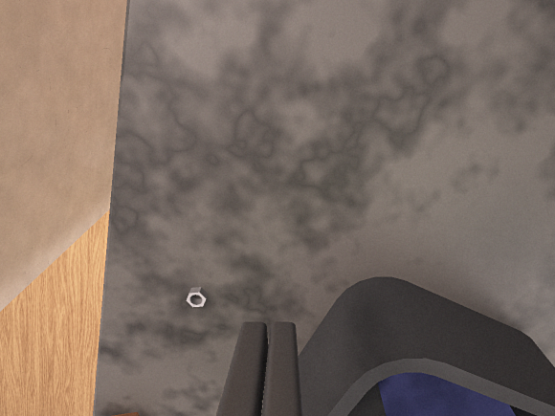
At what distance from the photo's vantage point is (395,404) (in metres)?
0.20

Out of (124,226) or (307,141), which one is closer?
(307,141)

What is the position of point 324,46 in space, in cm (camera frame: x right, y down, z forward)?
(2.0, -6.7, 15.4)

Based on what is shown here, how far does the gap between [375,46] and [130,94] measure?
0.350ft

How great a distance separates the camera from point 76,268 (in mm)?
1295

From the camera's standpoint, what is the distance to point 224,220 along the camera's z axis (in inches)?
7.41

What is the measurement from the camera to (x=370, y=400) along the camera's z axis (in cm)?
23.4

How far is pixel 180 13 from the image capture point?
0.495ft

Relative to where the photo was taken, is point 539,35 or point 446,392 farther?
point 446,392

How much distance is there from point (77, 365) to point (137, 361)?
5.050 ft

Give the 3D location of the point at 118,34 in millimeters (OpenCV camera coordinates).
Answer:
(-370, -403, 877)

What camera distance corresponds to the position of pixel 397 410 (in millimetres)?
194

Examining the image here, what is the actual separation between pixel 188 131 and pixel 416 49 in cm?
10.5

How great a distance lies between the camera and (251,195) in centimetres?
18.2

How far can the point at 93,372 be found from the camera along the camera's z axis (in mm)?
1500

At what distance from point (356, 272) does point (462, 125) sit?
0.09m
